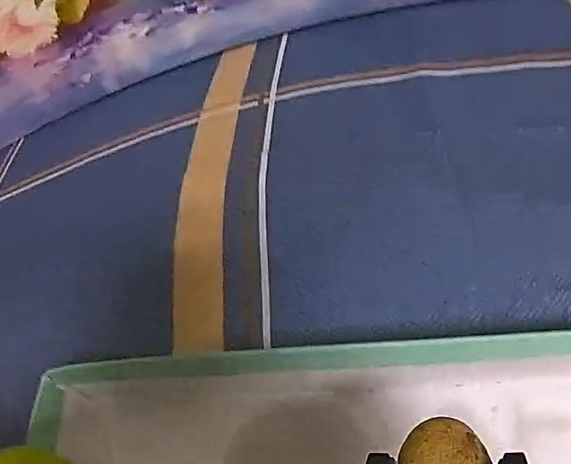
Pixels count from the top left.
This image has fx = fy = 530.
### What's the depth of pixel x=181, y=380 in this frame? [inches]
That's 7.6 inches.

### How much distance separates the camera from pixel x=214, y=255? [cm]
Approximately 23.7 centimeters.

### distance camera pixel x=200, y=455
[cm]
Depth: 18.9 centimeters.

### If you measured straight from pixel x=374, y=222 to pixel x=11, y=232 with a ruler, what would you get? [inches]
Roughly 9.8 inches in a straight line.

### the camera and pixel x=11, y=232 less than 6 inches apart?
no

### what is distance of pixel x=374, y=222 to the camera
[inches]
About 8.6 inches.

